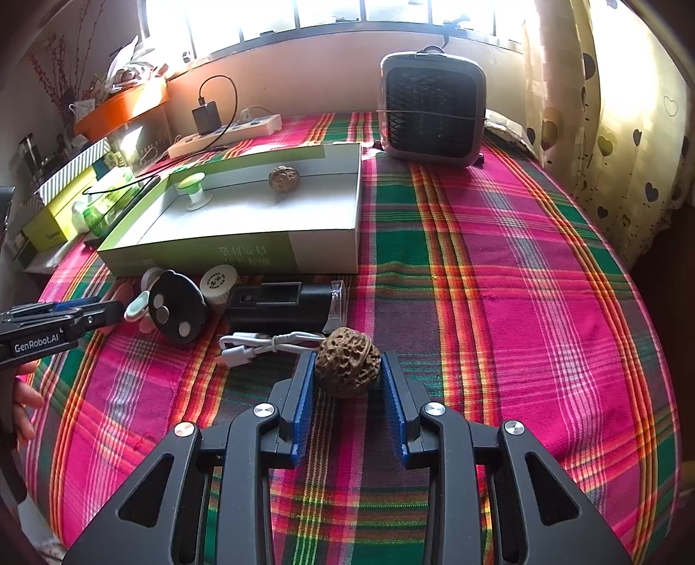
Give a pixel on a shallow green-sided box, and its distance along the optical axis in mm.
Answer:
(243, 257), 162 mm

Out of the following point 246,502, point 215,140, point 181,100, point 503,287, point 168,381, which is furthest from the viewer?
point 181,100

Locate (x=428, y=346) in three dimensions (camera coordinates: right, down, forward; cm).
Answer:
(4.3, 2.9, 13.4)

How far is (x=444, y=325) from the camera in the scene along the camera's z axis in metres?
0.14

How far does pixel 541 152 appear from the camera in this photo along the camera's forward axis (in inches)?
11.61

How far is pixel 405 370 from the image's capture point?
0.417 feet

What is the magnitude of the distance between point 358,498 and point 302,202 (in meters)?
0.22

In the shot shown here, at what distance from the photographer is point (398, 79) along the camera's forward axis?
0.668 ft

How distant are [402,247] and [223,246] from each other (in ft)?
0.40

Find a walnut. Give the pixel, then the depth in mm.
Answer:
(283,178), 231 mm

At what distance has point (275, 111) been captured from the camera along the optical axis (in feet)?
1.63

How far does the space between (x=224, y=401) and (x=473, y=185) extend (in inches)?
11.27

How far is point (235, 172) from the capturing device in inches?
10.25

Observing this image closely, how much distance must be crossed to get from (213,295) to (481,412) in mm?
158

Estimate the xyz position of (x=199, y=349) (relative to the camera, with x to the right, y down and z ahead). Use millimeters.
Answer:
(-89, 35, 142)

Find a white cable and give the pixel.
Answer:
(261, 343)

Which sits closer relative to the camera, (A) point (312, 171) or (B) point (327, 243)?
(B) point (327, 243)

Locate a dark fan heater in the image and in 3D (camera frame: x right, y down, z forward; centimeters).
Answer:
(432, 111), at (8.9, -18.3, 21.7)

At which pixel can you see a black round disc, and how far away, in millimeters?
(177, 307), 140 millimeters

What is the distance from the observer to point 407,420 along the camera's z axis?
7.3cm

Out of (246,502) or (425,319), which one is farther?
(425,319)

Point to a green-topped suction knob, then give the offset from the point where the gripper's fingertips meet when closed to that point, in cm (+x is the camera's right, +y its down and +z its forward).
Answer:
(193, 189), offset (-16.3, -14.6, 10.8)

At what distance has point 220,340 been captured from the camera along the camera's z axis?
13.2 cm
